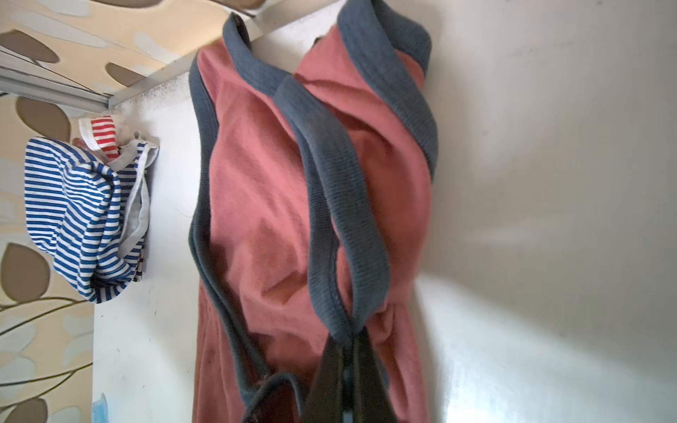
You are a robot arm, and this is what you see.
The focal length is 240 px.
Operator: Forward distance along the tool axis, fingertips to the pink cloth at (x=259, y=197) (centimeters)?
Robot: 7.6
Operator: how far left-right is the pink cloth at (x=259, y=197) relative to the hand
Measure in centimeters. Use signs: + is right.
Robot: -5.3
